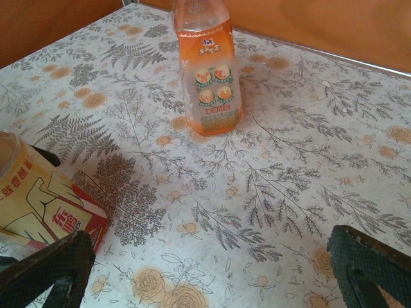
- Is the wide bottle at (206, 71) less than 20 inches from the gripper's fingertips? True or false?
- true
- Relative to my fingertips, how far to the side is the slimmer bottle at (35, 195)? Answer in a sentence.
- Measured sideways from the fingers, the position of the slimmer bottle at (35, 195) is 13.2 centimetres to the left.
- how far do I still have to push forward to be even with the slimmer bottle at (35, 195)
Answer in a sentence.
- Depth-wise, along the approach, the slimmer bottle at (35, 195) lies in front of the fingers by 8.3 centimetres.
